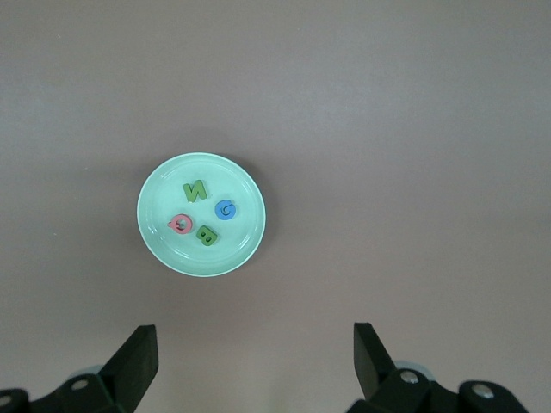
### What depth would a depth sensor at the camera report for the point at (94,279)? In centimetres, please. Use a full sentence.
The camera sees the point at (94,279) at a depth of 55.9 centimetres.

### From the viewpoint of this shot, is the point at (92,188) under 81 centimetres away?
Yep

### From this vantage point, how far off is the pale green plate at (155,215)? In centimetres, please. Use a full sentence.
Looking through the camera, the pale green plate at (155,215) is about 53.0 centimetres away.

